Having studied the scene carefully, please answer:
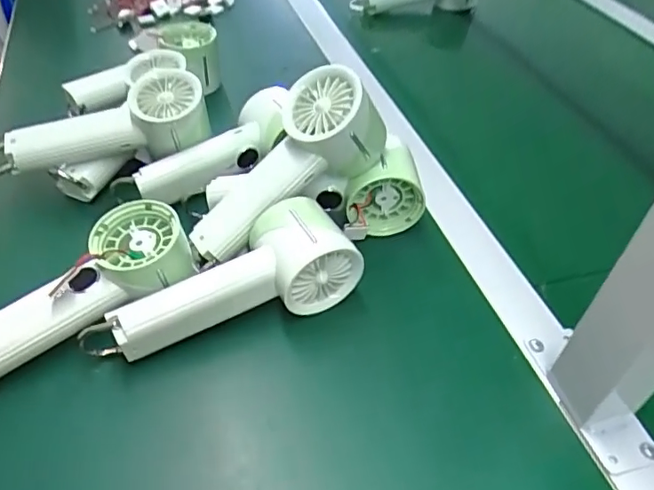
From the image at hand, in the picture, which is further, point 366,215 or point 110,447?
point 366,215

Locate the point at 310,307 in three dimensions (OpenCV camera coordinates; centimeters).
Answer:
(-1.2, 4.6, 40.1)

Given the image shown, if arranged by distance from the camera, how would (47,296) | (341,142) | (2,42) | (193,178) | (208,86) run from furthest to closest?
1. (2,42)
2. (208,86)
3. (193,178)
4. (341,142)
5. (47,296)

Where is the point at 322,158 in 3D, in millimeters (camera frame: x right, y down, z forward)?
(-4, -63, 403)

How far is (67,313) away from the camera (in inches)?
14.07

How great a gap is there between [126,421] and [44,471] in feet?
0.205

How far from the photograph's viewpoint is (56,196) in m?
0.478

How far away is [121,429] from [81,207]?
0.213 m

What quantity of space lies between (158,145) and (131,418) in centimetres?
23.1

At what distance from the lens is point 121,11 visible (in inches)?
28.58

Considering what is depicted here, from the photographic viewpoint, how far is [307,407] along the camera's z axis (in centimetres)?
42.4

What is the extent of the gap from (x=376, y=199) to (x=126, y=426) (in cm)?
25.2

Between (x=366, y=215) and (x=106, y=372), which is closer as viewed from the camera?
(x=106, y=372)

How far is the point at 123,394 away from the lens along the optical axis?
37.3 centimetres

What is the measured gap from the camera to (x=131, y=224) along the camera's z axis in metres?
0.387

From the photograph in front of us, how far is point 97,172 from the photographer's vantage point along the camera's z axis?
0.476 m

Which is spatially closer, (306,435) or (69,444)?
(69,444)

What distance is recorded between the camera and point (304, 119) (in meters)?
0.409

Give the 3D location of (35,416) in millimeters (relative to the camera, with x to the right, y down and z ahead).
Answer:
(-196, 116, 358)

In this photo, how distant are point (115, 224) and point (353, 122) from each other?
0.599ft

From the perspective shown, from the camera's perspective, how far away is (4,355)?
34.4 cm

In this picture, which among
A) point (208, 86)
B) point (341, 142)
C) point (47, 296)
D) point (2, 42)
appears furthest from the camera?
point (2, 42)

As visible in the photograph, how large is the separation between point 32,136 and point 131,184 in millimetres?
96
